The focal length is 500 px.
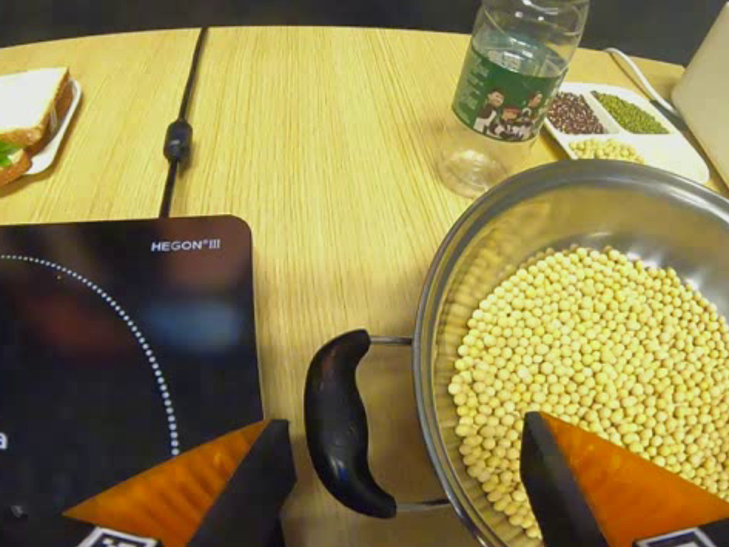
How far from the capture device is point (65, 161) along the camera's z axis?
30.8cm

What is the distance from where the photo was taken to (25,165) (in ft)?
0.91

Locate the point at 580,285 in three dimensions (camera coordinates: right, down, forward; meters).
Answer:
(0.124, 0.011, 0.265)

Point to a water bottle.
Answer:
[524,40]

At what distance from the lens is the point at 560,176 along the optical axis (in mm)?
235

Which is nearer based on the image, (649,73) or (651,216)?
(651,216)

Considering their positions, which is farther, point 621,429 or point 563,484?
point 621,429

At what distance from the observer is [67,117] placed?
320 millimetres

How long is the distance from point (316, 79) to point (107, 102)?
191 mm

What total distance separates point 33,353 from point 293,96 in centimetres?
31.2

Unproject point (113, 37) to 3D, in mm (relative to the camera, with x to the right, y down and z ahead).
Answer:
(-282, -279, 429)

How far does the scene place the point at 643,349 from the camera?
0.24 metres

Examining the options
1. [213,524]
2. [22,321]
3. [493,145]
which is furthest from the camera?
[493,145]

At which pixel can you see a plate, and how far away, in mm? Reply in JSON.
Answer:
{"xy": [57, 136], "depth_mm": 307}

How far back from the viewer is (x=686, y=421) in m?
0.22

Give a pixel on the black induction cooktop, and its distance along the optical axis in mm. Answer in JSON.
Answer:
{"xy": [28, 364], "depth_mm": 178}

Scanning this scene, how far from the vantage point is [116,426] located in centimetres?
17.1

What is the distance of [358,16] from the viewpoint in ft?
1.60

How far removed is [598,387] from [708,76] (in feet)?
1.36
